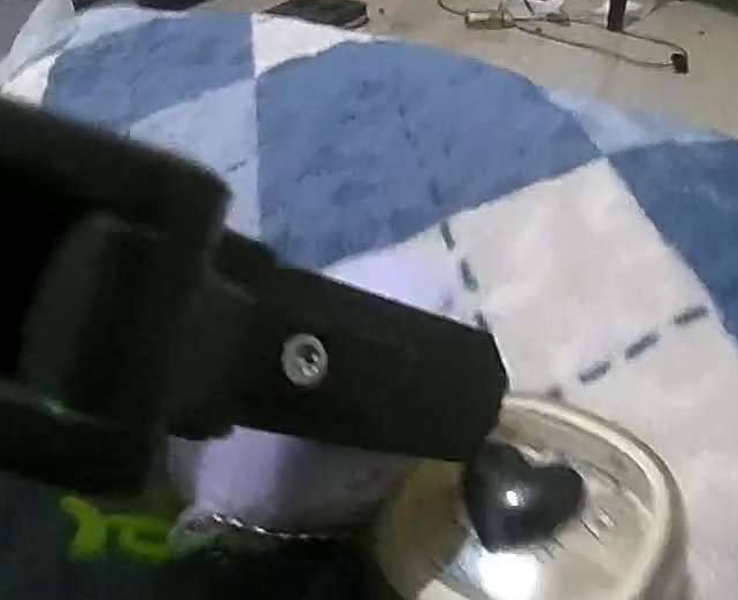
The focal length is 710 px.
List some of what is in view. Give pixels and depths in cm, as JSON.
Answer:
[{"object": "black knob", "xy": [525, 490], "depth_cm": 9.1}, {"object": "shiny steel lidded pot", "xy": [543, 587], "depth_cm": 8.3}]

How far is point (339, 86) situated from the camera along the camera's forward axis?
22.0cm

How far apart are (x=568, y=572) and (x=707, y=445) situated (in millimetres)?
47

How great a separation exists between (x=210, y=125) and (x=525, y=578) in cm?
17.2

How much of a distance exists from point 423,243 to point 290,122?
0.072 metres

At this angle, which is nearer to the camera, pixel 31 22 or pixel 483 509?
pixel 483 509

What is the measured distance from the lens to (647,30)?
1357mm

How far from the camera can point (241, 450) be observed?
0.091m

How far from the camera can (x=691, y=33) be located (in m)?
1.339

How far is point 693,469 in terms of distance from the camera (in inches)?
4.38

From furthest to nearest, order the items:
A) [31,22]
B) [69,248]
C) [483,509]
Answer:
[31,22] > [483,509] > [69,248]

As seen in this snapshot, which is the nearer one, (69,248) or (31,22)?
(69,248)

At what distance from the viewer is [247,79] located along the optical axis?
234mm

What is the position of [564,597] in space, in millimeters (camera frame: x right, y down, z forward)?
(23, 38, 81)

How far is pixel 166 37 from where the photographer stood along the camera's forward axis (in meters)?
0.278

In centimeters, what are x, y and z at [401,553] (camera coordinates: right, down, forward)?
(0.3, 3.4, 9.1)

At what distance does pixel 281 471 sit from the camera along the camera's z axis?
0.089m

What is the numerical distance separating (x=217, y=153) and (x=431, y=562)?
14.5 cm
